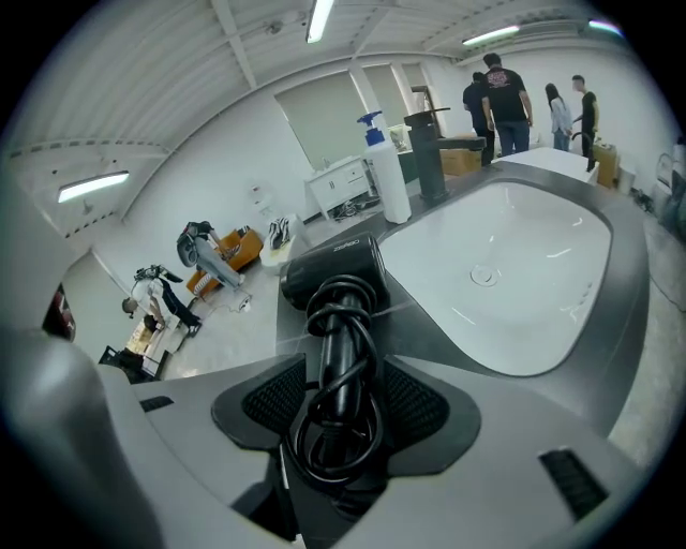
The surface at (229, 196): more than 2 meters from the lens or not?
Yes.
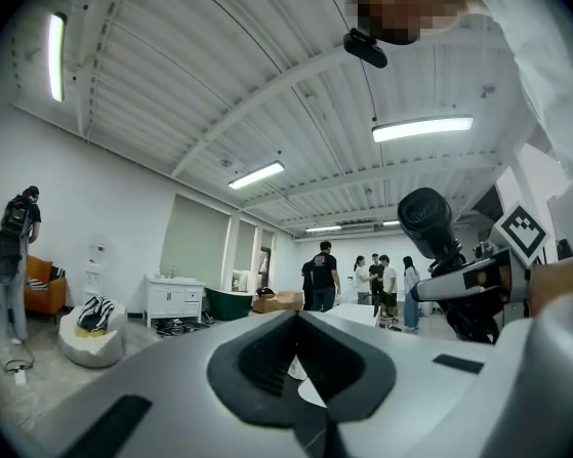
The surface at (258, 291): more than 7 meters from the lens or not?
No.
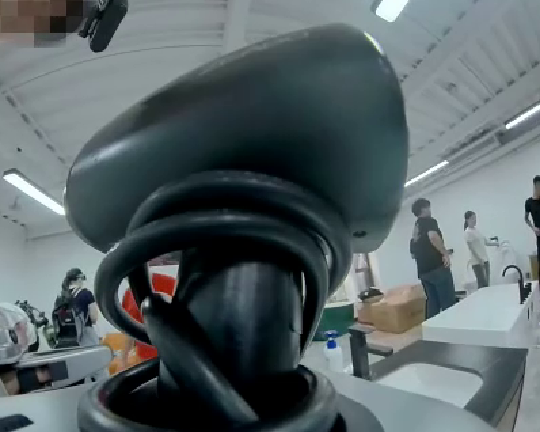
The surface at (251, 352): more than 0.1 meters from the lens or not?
No.
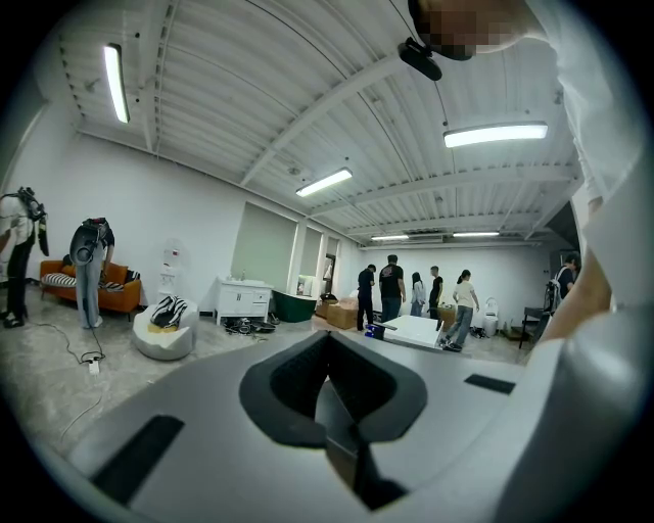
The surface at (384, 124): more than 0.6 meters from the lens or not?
Yes.
